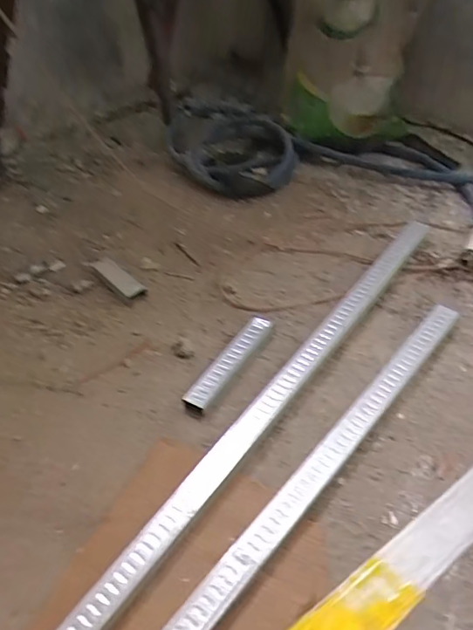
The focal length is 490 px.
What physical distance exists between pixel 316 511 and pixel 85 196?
77.3cm

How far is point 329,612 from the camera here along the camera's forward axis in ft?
0.925

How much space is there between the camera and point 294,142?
1.096 metres

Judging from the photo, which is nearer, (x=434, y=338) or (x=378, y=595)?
(x=378, y=595)

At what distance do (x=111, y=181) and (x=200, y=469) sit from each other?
0.721m

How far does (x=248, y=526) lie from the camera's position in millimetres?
541

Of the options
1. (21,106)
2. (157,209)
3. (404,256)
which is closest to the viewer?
(404,256)

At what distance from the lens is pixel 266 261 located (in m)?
0.893

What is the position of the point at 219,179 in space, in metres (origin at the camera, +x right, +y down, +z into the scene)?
(-0.035, -0.278, 1.005)

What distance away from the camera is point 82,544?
550 mm

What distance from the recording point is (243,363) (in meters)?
0.706

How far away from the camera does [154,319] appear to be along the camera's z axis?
0.788 meters

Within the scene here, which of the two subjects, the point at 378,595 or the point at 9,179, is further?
the point at 9,179

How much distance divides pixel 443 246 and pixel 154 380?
0.565 m

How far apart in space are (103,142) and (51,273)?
451 mm

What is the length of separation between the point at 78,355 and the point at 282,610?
0.449 meters

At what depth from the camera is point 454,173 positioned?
1.035 metres

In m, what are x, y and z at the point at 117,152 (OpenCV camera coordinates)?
(-0.282, -0.385, 1.159)

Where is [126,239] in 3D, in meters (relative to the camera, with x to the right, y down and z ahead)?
(-0.209, -0.144, 0.936)

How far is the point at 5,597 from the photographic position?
1.697 ft

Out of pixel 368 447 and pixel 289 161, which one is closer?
pixel 368 447

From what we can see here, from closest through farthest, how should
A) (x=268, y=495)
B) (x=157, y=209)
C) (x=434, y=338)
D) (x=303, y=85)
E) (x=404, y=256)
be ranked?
1. (x=268, y=495)
2. (x=434, y=338)
3. (x=404, y=256)
4. (x=157, y=209)
5. (x=303, y=85)

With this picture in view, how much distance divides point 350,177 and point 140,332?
58.7 centimetres
